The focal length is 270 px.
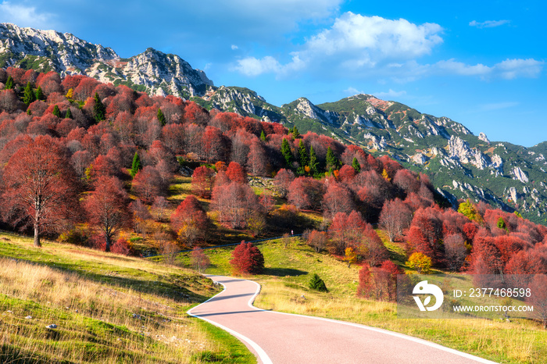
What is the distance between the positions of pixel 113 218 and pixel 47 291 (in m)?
38.8

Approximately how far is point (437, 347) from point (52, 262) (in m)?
24.3

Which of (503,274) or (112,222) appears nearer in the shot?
(112,222)

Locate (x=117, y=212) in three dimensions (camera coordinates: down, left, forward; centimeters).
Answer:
(517, 2611, 4503)

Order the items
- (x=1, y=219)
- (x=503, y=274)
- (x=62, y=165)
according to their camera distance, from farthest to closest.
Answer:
(x=503, y=274) → (x=1, y=219) → (x=62, y=165)

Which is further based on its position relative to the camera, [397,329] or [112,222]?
[112,222]

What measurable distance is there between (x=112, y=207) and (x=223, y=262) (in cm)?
2327

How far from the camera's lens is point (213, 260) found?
184ft

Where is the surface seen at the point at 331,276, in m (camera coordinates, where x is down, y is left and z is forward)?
(19.01, -11.66, 53.84)

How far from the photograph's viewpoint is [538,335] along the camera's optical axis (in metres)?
9.34

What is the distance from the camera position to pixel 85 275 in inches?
690

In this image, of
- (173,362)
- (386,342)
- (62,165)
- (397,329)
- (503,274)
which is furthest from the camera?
(503,274)

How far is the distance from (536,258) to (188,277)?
7714cm

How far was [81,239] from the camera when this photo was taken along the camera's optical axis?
51.8 metres

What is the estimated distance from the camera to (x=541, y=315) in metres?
37.9

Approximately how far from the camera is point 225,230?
71.8 m

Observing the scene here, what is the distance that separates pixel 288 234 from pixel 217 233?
61.2 ft

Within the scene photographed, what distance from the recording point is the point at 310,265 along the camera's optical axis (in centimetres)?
5909

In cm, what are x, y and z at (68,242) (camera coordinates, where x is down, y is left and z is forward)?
(1108, 3753, 4919)

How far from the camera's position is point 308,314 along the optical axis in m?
14.4

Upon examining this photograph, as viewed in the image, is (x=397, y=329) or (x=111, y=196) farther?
(x=111, y=196)

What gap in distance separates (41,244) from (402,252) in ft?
248

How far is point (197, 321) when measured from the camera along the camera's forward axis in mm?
14016
